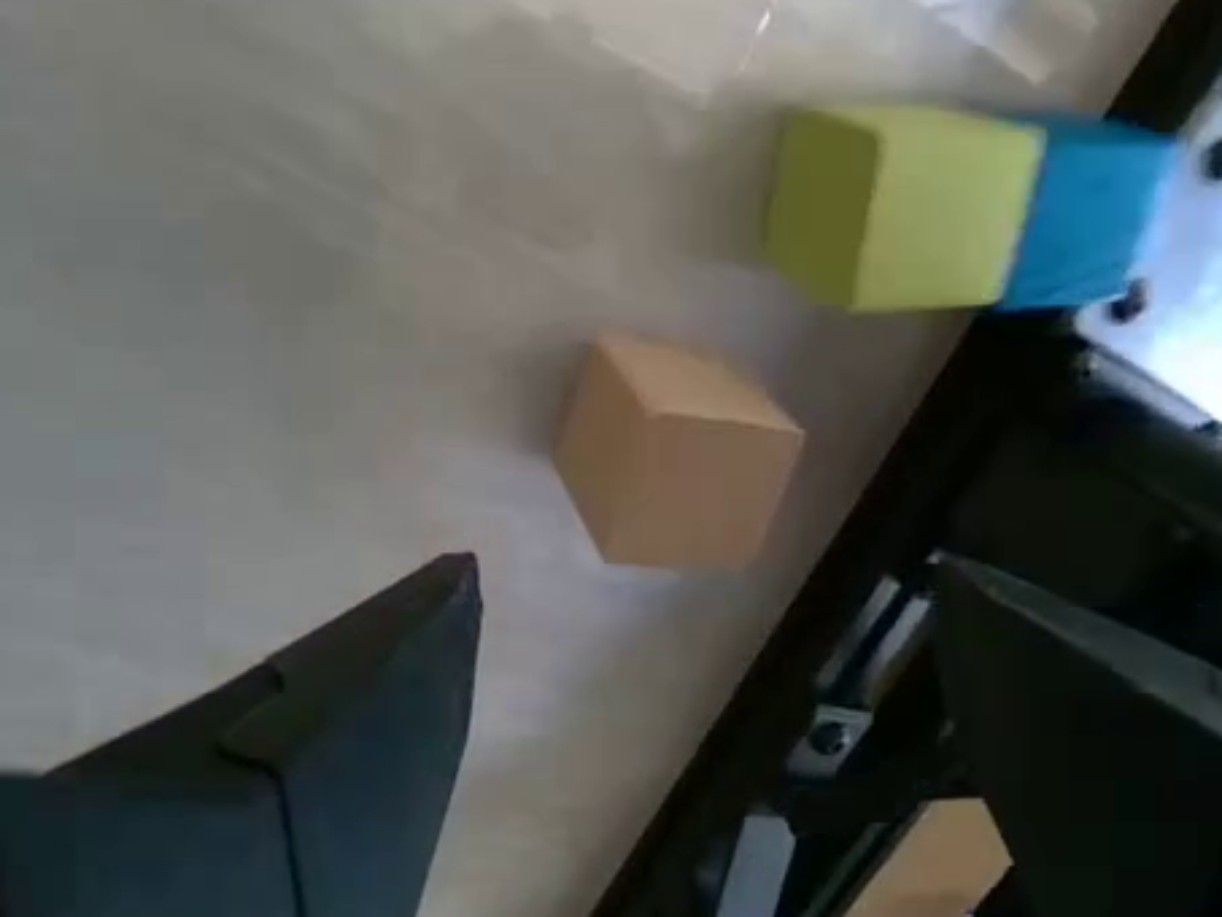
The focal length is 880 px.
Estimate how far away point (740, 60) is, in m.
0.145
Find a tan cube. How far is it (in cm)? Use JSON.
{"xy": [675, 457], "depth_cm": 14.3}
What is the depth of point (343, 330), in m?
0.147
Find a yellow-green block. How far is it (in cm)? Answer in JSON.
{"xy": [902, 179], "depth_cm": 13.2}
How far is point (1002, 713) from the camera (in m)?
0.094
